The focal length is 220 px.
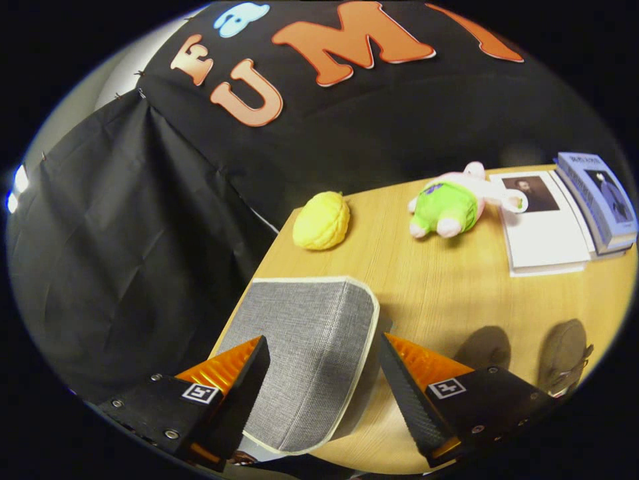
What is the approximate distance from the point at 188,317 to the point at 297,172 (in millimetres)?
847

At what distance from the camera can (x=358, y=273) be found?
49.3 cm

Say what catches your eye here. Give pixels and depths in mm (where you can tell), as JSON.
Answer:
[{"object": "grey fabric storage box", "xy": [307, 353]}, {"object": "bright lamp", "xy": [20, 186]}, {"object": "light wooden table", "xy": [456, 293], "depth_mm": 317}]

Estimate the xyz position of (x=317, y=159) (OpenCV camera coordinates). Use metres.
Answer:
(-0.007, -0.338, 0.746)

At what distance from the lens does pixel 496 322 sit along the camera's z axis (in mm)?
235

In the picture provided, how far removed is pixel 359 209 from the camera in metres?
0.653

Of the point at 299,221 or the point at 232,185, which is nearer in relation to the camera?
the point at 299,221

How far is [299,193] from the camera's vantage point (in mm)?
933

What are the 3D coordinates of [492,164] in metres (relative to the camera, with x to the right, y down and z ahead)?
(0.517, -0.269, 0.463)

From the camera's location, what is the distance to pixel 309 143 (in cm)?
70.1

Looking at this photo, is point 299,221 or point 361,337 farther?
point 299,221

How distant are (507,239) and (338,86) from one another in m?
0.608

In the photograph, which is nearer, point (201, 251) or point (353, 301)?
point (353, 301)

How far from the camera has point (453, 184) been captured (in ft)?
1.085

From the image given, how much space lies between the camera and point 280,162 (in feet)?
2.686

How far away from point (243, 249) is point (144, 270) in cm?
50.8

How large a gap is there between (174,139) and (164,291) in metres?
0.819

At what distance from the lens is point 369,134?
1.929 feet
